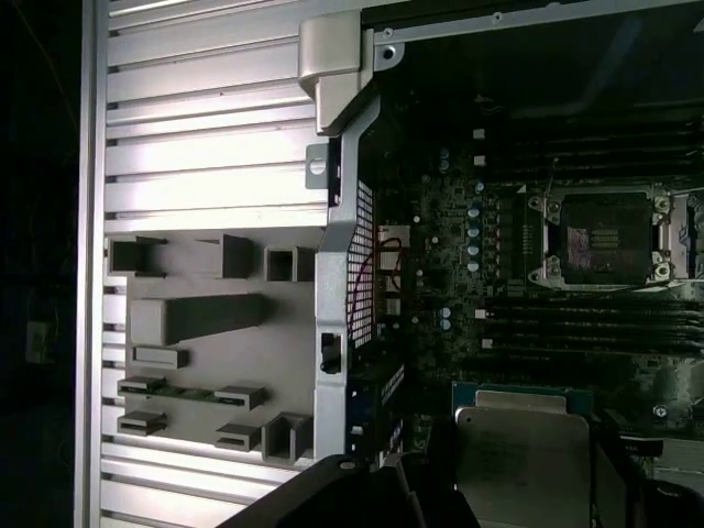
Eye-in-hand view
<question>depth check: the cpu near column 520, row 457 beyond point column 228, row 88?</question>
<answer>no</answer>
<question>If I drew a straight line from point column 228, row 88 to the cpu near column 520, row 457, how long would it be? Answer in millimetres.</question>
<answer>approx. 392 mm</answer>
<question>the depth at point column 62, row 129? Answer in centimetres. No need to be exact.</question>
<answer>approx. 152 cm</answer>
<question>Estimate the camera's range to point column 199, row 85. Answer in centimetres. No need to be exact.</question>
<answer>approx. 42 cm</answer>
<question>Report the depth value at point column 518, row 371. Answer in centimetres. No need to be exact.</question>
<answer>approx. 32 cm</answer>
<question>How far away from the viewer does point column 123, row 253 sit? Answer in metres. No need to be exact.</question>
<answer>approx. 0.41 m</answer>
